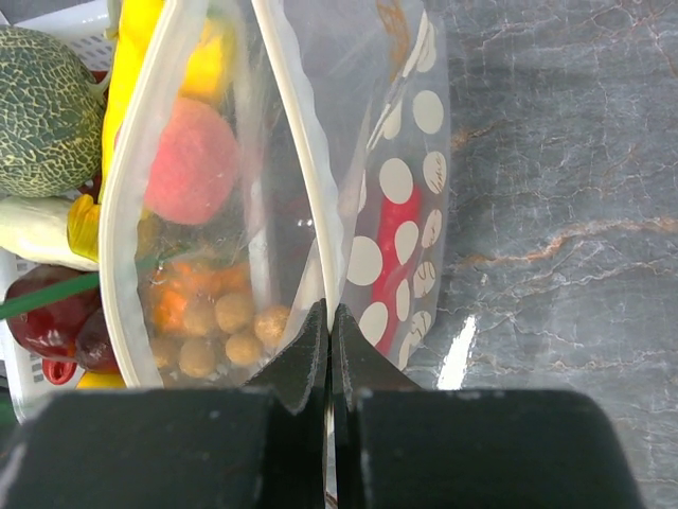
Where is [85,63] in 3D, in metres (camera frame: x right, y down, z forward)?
(-0.201, -0.154, 0.328)

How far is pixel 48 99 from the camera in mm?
269

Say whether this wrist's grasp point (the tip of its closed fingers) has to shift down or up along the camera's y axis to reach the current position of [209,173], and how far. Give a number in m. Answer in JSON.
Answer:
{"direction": "up", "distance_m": 0.071}

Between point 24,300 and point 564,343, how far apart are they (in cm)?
41.9

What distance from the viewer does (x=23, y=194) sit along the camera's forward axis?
0.302 m

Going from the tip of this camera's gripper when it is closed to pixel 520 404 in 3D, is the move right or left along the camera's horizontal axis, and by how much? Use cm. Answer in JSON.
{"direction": "right", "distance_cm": 1.7}

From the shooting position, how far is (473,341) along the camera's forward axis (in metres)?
0.353

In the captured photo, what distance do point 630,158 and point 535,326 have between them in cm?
14.5

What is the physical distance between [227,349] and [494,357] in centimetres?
22.0

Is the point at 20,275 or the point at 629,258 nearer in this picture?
the point at 629,258

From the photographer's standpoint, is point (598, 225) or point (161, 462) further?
point (598, 225)

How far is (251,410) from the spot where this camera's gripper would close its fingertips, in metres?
0.116

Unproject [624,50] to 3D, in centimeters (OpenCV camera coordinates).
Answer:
(21.0, -14.9, 29.9)

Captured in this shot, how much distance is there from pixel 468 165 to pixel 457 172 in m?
0.010

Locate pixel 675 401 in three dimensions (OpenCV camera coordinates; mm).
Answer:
(259, 111, 313)

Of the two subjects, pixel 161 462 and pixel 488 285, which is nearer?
pixel 161 462

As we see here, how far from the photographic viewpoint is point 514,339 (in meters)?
0.343

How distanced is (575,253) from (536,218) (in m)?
0.040

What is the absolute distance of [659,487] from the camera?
323 millimetres

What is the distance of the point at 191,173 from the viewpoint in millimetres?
246

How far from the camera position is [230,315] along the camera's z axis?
0.896ft

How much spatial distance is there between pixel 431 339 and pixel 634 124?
0.742ft

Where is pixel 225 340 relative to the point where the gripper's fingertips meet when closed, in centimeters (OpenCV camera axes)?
(-7.2, 3.6, 12.6)

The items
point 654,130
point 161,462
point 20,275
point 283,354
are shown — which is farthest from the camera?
point 20,275

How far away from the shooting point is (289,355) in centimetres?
9.5

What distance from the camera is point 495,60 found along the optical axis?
12.76 inches

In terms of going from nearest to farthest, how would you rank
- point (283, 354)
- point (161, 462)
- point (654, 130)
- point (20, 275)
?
1. point (161, 462)
2. point (283, 354)
3. point (654, 130)
4. point (20, 275)
